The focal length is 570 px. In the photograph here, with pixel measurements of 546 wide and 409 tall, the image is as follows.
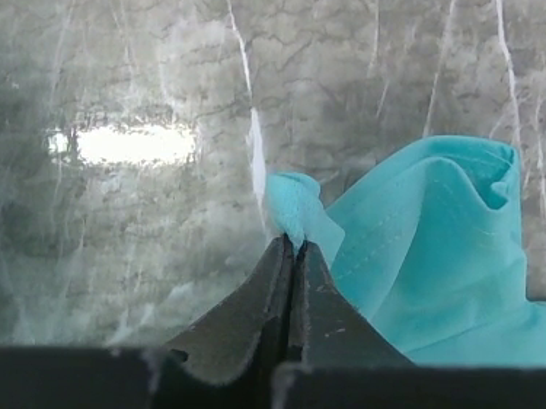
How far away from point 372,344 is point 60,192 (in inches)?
5.86

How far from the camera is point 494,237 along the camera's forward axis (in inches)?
7.77

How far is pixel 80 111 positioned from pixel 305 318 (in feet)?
0.449

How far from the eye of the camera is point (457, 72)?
205 millimetres

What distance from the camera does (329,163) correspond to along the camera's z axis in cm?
20.6

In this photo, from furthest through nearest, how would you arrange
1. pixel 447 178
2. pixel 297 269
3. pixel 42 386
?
pixel 447 178, pixel 297 269, pixel 42 386

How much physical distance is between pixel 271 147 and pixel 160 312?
2.78 inches

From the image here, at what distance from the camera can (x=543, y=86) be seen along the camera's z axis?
0.207 m

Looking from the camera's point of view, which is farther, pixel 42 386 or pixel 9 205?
pixel 9 205

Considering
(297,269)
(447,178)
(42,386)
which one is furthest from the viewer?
(447,178)

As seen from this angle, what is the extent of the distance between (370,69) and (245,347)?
5.71 inches

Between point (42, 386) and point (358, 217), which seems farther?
point (358, 217)

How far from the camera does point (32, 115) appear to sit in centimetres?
19.8

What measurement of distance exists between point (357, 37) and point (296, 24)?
22 mm

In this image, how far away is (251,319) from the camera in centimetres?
9.3

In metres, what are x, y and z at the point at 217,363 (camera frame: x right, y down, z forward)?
(-0.007, 0.020, 0.074)

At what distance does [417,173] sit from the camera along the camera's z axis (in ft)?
0.644

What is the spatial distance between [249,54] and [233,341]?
0.137 meters

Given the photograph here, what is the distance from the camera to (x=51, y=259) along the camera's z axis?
0.668 ft

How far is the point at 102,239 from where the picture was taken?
0.669 feet

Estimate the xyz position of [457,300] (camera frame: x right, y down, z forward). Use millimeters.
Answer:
(68, 35, 205)

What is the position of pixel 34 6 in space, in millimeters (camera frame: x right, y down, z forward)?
(-79, -66, 194)
